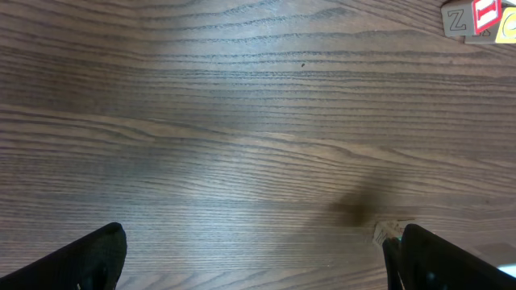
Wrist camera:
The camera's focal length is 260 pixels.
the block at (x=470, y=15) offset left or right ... right 18.7 centimetres
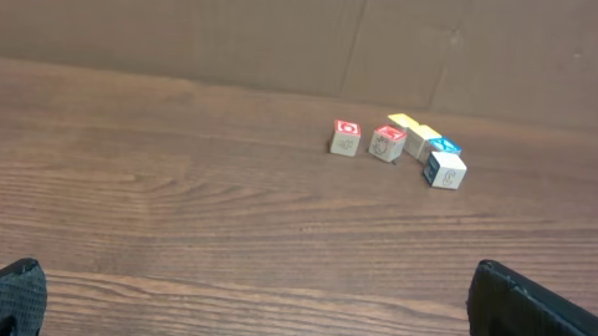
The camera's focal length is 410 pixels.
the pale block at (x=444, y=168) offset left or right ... right 20.9 centimetres
